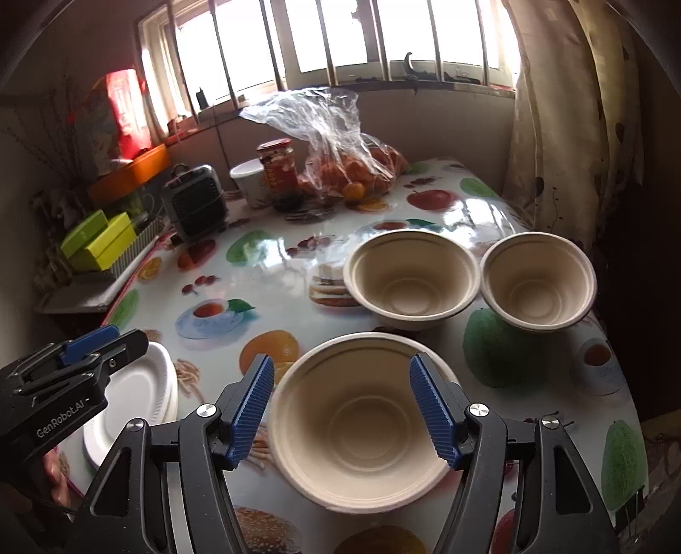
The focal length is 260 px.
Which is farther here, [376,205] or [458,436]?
[376,205]

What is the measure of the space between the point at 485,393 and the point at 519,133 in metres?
0.66

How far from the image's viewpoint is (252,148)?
0.65m

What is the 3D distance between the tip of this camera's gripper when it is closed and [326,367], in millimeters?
73

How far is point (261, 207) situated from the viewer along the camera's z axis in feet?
1.70

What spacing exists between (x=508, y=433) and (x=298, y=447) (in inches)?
5.55

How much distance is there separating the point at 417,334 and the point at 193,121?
834 millimetres

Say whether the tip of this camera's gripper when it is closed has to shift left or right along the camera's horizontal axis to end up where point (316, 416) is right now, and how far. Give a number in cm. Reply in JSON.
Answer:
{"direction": "left", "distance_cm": 2.0}

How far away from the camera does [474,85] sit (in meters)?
0.47

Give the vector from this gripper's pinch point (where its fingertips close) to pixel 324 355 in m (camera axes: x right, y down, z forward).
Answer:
(-0.013, 0.013, 0.067)

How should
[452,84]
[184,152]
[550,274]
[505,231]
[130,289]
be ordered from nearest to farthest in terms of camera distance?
[550,274]
[505,231]
[130,289]
[452,84]
[184,152]

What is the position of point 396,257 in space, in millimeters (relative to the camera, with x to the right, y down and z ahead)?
(63, -36, 286)

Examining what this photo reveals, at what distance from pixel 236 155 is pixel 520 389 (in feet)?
2.69

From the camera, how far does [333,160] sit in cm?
43.9

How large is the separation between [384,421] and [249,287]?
23.9 cm

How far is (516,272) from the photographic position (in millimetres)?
250

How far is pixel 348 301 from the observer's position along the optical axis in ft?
0.95

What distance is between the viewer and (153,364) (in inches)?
9.60

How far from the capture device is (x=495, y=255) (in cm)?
24.9

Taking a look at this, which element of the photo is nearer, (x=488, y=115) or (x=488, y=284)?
(x=488, y=284)

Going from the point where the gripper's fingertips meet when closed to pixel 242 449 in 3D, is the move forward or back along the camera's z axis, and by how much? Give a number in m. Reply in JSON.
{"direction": "back", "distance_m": 0.057}

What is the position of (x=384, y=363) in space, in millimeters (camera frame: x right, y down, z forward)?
(35, 56, 196)

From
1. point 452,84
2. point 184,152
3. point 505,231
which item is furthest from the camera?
point 184,152

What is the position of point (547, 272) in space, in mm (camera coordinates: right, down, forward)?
(235, -19, 229)

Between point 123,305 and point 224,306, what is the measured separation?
0.826ft

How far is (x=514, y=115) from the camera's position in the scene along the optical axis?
456 millimetres
